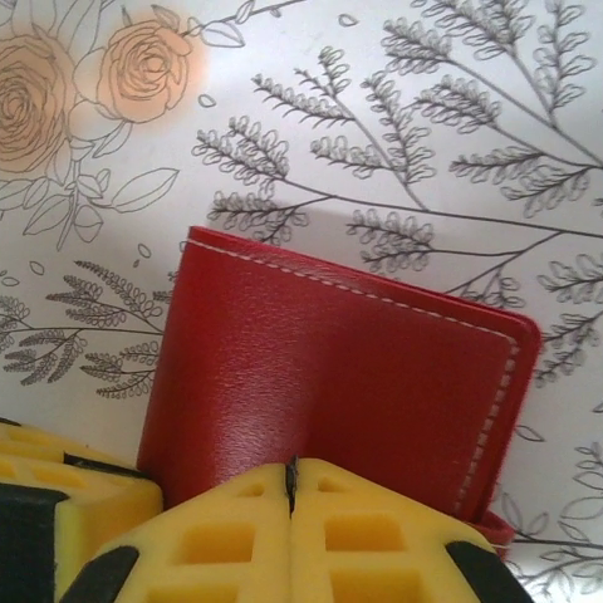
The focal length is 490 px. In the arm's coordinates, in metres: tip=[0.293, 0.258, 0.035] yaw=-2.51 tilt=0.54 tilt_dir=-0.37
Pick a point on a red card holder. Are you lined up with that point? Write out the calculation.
Red card holder: at (343, 364)
Spot straight below the gripper: (318, 454)
Offset right in the image ≈ 0.009 m
Offset up in the image ≈ 0.023 m
Image right, in the arm's axes = (cos(yaw), sin(yaw)) = (cos(-2.51), sin(-2.51)) = (-0.807, -0.590)
Image up, in the arm's axes = (-sin(yaw), cos(yaw)) = (0.590, -0.807)
Move = offset right · image right + offset up · image up = 0.009 · (-0.807, -0.590) + 0.023 · (0.590, -0.807) = (0.006, -0.024) m
Goal = tip + move = (0.293, 0.258) + (0.006, -0.024) = (0.299, 0.234) m
Length of the move = √(0.006² + (-0.024)²) = 0.025 m
Lined up (within 0.02 m)? 0.025 ≥ 0.02, so no
